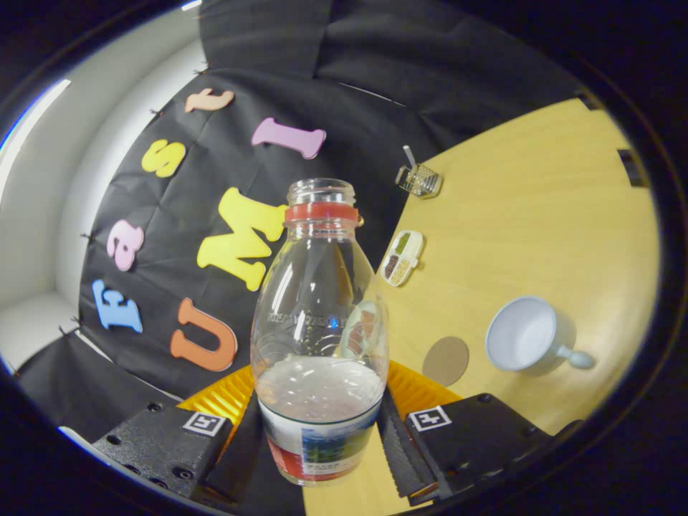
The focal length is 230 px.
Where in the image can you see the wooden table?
[540, 214]

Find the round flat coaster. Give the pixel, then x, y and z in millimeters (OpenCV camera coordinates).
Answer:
(446, 360), at (158, 173, 288)

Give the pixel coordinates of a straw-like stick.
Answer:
(410, 156)

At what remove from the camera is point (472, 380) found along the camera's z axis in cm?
21.7

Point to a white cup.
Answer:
[524,333]

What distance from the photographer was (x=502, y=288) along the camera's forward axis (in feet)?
0.853

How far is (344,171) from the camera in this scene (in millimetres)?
828

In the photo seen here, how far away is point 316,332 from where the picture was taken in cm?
7.8

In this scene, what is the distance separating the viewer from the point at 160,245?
69.8 centimetres

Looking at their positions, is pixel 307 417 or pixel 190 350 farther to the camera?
pixel 190 350

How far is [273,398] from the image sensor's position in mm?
74

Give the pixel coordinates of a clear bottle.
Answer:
(317, 337)

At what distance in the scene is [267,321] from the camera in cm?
8.2

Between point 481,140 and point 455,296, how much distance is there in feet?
1.489

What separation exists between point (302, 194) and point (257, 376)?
0.093 m

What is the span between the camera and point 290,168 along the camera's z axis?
2.569ft

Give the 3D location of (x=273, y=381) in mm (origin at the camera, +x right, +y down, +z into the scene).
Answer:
(-27, 57, 77)

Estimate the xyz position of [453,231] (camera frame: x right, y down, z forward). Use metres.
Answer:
(0.235, -0.064, 0.451)

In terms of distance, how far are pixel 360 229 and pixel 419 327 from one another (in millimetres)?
520

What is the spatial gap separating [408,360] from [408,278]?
242mm

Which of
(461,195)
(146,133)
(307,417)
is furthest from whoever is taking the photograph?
(146,133)
